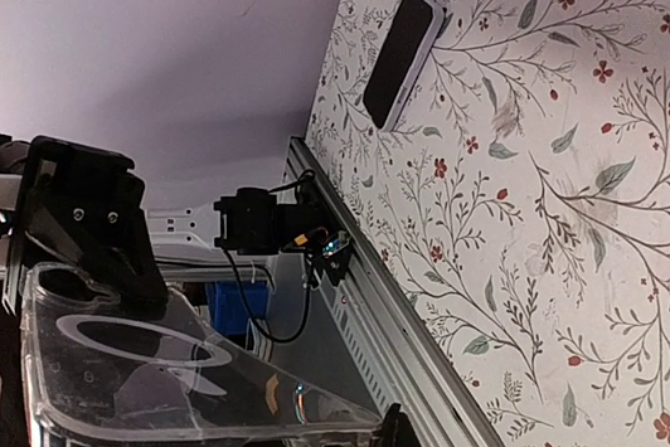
[request] Which side of the image would the floral table cover near 558,202 move toward on its way to the black phone near 413,32, the left or the right?
[reply] left
[request] When the floral table cover near 558,202 is moved to the black phone near 413,32, is the motion up or down in the image?
[reply] up
[request] Would you say the floral table cover near 558,202 is farther from the viewer than the black phone near 413,32, or closer to the viewer?
[reply] closer
